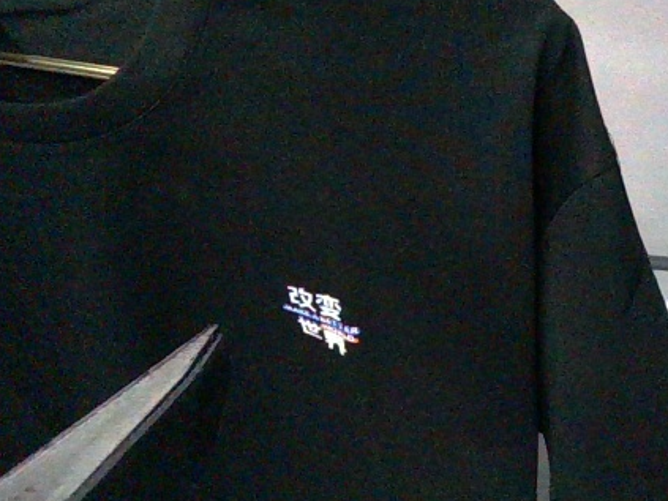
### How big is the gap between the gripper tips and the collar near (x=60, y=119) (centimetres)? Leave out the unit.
24

